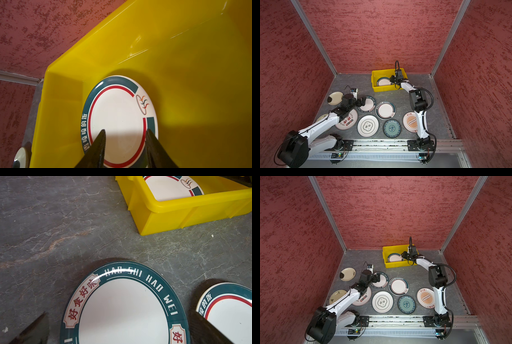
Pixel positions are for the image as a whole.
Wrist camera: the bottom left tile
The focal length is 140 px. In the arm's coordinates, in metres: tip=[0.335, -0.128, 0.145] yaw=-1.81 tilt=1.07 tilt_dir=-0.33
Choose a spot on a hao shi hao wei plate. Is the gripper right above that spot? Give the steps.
Hao shi hao wei plate: at (122, 322)
Where the gripper would land: (105, 331)
Offset right in the image ≈ 0.025 m
Offset up in the image ≈ 0.011 m
Image right, in the arm's axes = (cos(yaw), sin(yaw)) = (cos(-1.81), sin(-1.81)) = (-0.237, -0.972)
Image up, in the arm's axes = (-sin(yaw), cos(yaw)) = (0.972, -0.237)
Move = offset right · image right + offset up · image up = 0.025 · (-0.237, -0.972) + 0.011 · (0.972, -0.237) = (0.005, -0.027) m
Target = tip + move = (0.335, -0.128) + (0.005, -0.027) = (0.340, -0.155) m
Distance to move = √(0.005² + (-0.027)²) = 0.027 m
Lined up (within 0.02 m)? 0.027 ≥ 0.02, so no
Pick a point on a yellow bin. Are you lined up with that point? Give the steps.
Yellow bin: at (170, 217)
Where the gripper would land: (105, 331)
Offset right in the image ≈ 0.107 m
Offset up in the image ≈ 0.165 m
Image right, in the arm's axes = (cos(yaw), sin(yaw)) = (cos(-1.81), sin(-1.81)) = (-0.237, -0.972)
Image up, in the arm's axes = (-sin(yaw), cos(yaw)) = (0.972, -0.237)
Move = offset right · image right + offset up · image up = 0.107 · (-0.237, -0.972) + 0.165 · (0.972, -0.237) = (0.135, -0.143) m
Target = tip + move = (0.335, -0.128) + (0.135, -0.143) = (0.470, -0.271) m
Distance to move = √(0.135² + (-0.143)²) = 0.197 m
Lined up (within 0.02 m)? 0.197 ≥ 0.02, so no
